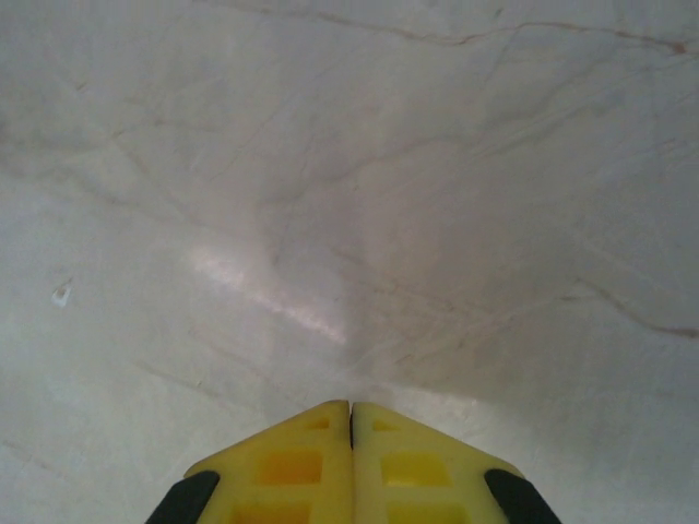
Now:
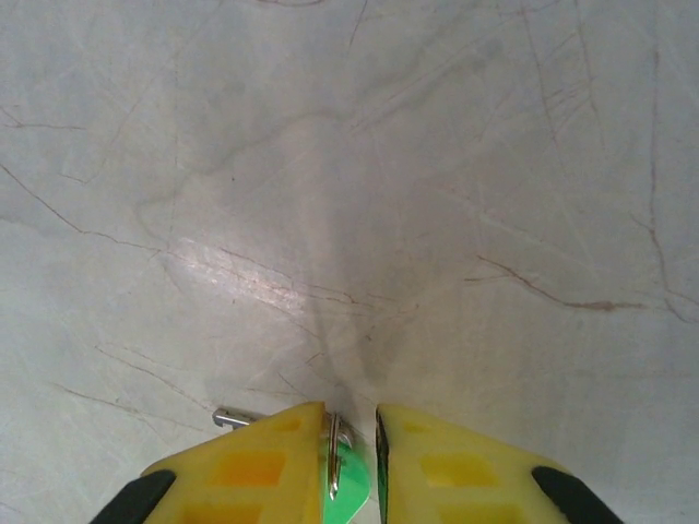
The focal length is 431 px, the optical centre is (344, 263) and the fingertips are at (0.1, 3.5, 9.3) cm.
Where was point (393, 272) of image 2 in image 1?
[494, 285]
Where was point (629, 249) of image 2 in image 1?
out of view
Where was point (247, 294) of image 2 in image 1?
[350, 294]
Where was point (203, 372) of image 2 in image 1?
[292, 363]
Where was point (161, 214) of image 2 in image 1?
[279, 213]
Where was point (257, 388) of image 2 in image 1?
[343, 382]
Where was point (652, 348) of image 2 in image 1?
out of view
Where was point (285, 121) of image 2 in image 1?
[413, 142]
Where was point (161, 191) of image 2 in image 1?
[283, 193]
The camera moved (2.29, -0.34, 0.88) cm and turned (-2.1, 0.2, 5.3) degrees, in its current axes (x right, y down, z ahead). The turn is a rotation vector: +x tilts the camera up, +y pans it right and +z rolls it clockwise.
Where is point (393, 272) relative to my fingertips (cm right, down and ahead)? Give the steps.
In image 1: (494, 285)
Lens distortion: small
Corrected for the turn = (494, 285) rotated by (2.1, -0.2, -5.3) degrees = (493, 255)
Shift in x = 493 - 393 = 100 px
Pixels from centre = 493 - 344 = 149 px
Depth = (focal length * move right - pixels from centre * move ahead) / shift = (431 * 2.29 - 149 * 0.88) / 100 = (986.99 - 131.12) / 100 = 855.87 / 100 = 8.6 cm
Right of the camera = (x - centre x) * depth / focal length = (393 - 344) * 8.6 / 431 = 1.0 cm
Down from the camera = (y - centre y) * depth / focal length = (272 - 263) * 8.6 / 431 = 0.2 cm
From the fingertips = (right, down, depth) - fingertips = (1.0, 0.2, 8.6) - (0.1, 3.5, 9.3) = (0.9, -3.3, -0.7) cm
Between the fingers? no
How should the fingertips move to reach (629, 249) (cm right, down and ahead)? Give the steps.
In image 1: out of view, so can't triangulate
Depth ~ 7.3 cm
Right of the camera = (x - centre x) * depth / focal length = (629 - 344) * 7.3 / 431 = 4.8 cm
Down from the camera = (y - centre y) * depth / focal length = (249 - 263) * 7.3 / 431 = -0.2 cm
From the fingertips = (right, down, depth) - fingertips = (4.8, -0.2, 7.3) - (0.1, 3.5, 9.3) = (4.7, -3.7, -2.0) cm
Between the fingers? no
